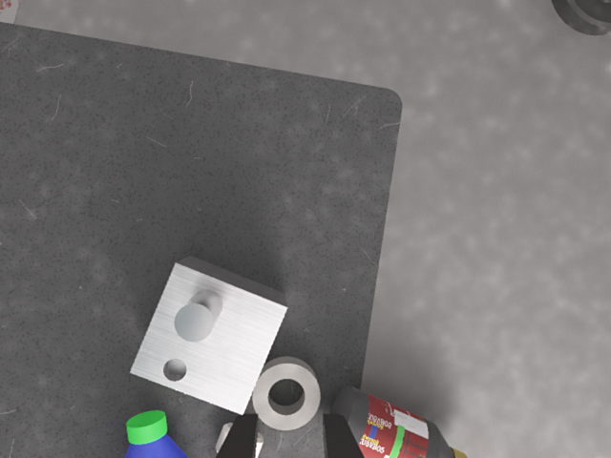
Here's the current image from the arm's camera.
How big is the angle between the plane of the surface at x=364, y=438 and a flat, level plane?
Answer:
around 6°
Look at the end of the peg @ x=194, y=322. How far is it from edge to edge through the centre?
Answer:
around 1.0 inches
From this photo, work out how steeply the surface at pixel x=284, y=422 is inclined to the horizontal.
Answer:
around 0°
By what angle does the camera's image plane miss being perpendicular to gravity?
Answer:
around 5°
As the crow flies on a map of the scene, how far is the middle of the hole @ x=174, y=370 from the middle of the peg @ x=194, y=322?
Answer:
around 2.1 inches
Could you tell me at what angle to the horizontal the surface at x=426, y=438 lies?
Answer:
around 47°
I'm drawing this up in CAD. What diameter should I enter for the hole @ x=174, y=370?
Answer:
around 0.7 inches
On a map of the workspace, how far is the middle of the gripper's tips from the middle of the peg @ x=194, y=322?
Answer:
around 2.2 inches
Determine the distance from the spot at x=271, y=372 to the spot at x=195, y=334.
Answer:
around 4.8 inches
